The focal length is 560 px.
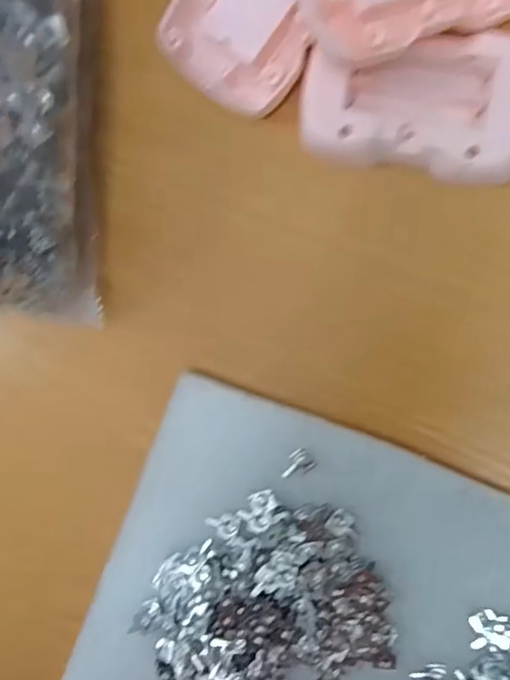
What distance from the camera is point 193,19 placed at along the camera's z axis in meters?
0.230

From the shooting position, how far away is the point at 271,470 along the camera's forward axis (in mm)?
231

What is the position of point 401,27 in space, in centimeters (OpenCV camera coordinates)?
(5.2, -10.9, 19.8)

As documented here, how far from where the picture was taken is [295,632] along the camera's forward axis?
0.227m

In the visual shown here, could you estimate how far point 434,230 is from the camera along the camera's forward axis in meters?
0.219

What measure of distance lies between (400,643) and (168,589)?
10.0cm

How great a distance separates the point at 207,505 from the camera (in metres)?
0.237

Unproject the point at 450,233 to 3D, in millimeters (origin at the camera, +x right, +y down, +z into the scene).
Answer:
(78, -42, 218)

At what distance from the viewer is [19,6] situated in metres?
0.207

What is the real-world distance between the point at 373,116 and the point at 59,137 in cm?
11.8

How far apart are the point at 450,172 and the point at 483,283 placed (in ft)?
0.146

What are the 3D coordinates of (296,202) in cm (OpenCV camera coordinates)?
(1.8, -5.5, 23.0)

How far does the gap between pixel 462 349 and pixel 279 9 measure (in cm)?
14.9

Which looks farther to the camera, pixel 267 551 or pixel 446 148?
pixel 267 551

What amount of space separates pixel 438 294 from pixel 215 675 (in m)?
0.185

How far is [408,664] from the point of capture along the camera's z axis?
220mm

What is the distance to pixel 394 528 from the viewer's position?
0.723ft

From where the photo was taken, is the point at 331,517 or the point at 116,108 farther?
the point at 116,108

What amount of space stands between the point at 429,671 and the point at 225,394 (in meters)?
0.143

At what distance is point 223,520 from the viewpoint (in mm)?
235

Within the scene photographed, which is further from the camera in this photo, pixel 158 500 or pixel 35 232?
pixel 158 500
